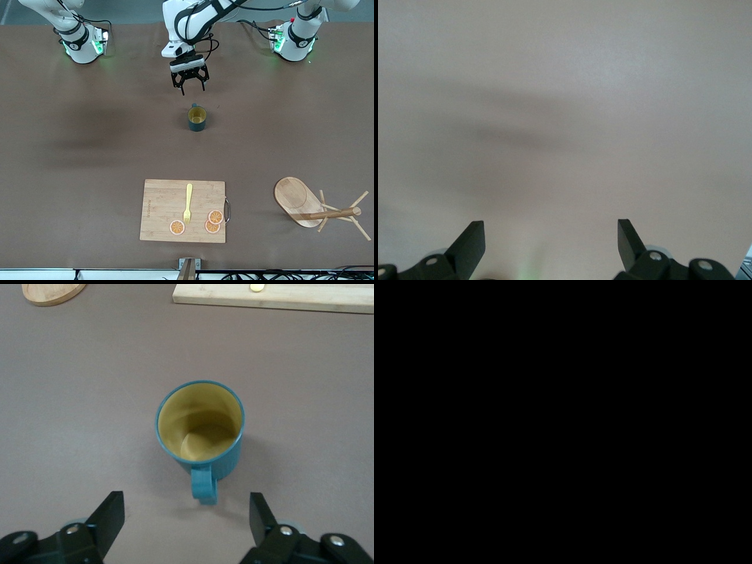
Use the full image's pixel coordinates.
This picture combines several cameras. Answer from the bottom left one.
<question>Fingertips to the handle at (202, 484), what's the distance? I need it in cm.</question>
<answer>4.5</answer>
